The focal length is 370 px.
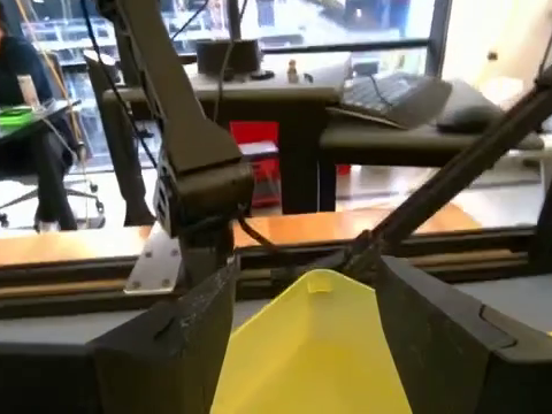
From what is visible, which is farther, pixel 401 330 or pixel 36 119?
pixel 36 119

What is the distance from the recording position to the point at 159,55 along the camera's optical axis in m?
0.355

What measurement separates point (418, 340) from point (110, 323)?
1.109 feet

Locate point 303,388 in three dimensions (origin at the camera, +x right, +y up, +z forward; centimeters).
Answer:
(2.0, -13.7, 28.0)

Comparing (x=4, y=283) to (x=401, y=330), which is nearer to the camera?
(x=401, y=330)

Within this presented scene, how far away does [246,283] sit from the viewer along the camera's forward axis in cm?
37.9

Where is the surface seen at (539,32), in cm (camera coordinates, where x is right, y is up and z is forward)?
(155.5, 102.8, 223.8)

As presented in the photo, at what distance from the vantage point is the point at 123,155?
72.94 inches

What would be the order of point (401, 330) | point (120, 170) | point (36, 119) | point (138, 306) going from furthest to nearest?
point (120, 170) > point (36, 119) > point (138, 306) > point (401, 330)

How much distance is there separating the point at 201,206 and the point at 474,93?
0.801 meters

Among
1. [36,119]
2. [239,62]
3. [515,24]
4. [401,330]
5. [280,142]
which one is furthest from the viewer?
[515,24]

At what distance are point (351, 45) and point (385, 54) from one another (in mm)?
300

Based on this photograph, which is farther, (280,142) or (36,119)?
(36,119)

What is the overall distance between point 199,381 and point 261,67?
2.688ft

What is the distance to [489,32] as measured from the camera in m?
2.399

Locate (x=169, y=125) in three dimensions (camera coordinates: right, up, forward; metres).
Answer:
(-0.095, 0.072, 0.328)

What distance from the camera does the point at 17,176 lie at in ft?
5.775

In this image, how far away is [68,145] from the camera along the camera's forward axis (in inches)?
75.66

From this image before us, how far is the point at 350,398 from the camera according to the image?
0.271 m

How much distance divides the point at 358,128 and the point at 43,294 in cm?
54.7

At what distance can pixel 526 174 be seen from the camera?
2.627 metres

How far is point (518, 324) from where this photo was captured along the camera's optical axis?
68 mm

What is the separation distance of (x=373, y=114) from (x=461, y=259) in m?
0.357
